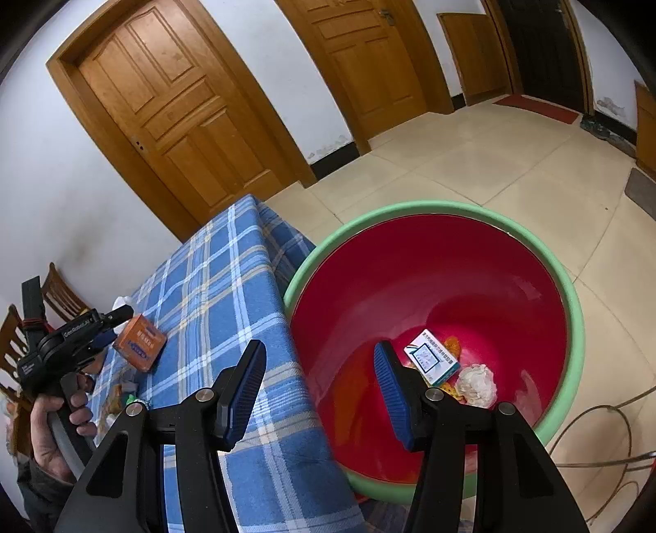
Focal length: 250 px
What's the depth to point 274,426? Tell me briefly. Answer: The depth is 13.6 centimeters.
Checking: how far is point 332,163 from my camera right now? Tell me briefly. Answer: Depth: 154.8 centimeters.
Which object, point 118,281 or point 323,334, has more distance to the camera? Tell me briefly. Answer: That would be point 118,281.
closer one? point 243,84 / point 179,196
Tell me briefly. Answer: Closer: point 243,84
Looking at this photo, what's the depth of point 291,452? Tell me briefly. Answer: 12.2 centimeters, roughly.
